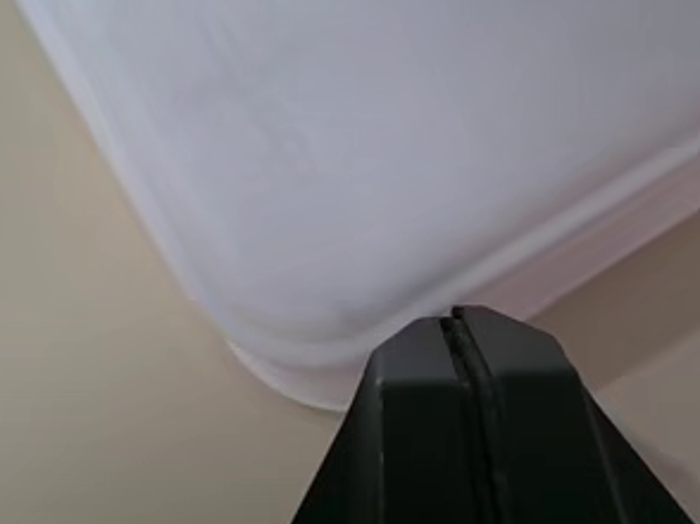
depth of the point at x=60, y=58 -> 11.3 cm
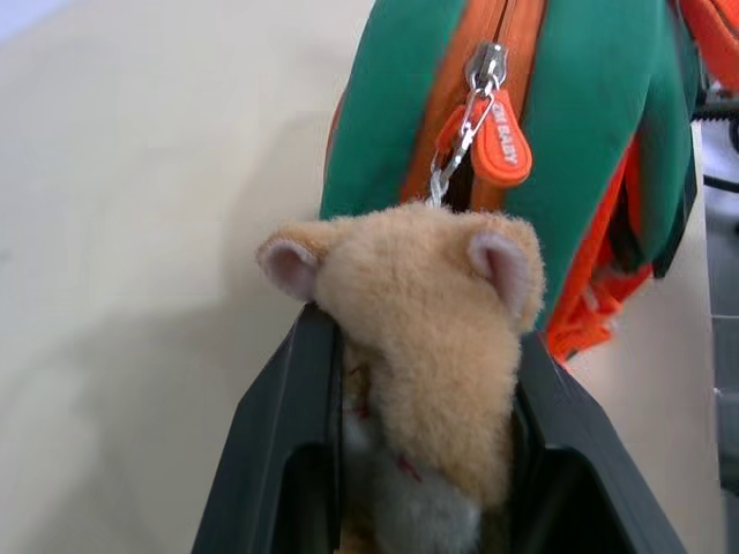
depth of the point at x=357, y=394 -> 6.6 cm
